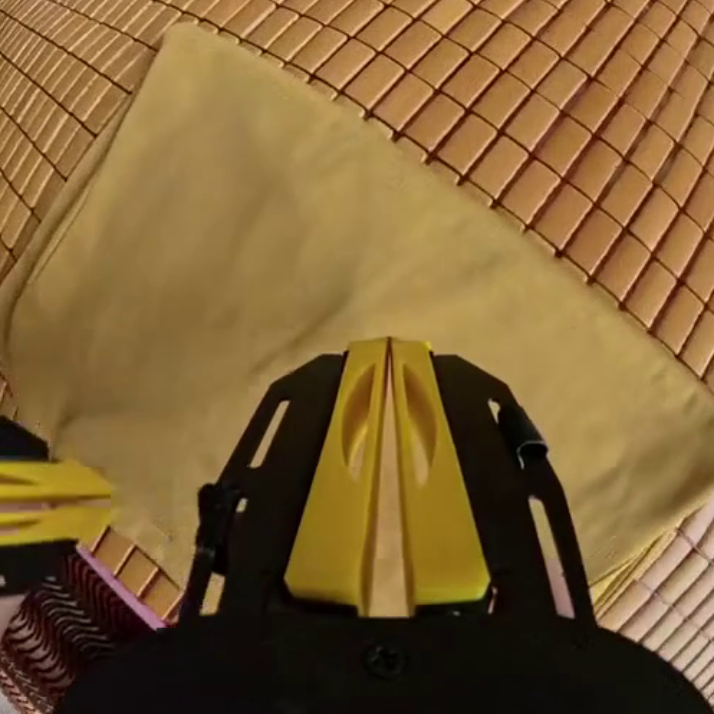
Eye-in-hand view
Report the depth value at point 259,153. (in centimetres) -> 21.5 centimeters
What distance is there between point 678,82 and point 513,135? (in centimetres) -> 14.0 centimeters
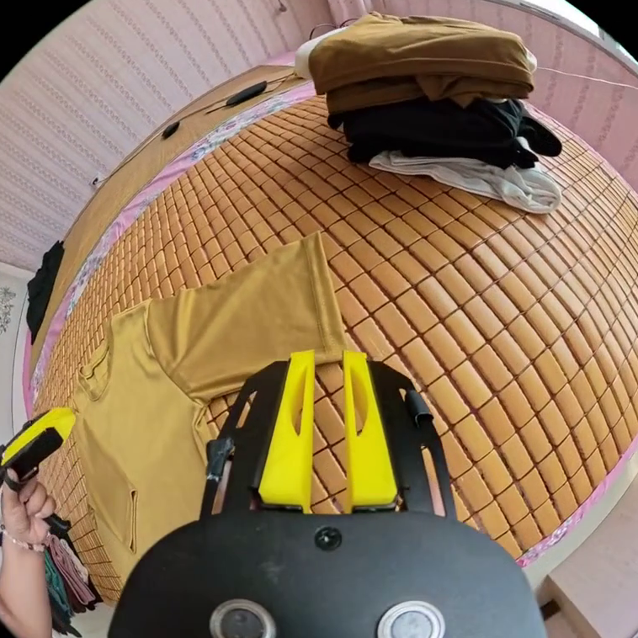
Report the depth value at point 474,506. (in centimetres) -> 12.3 centimeters
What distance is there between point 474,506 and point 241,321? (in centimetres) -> 27.9 centimeters
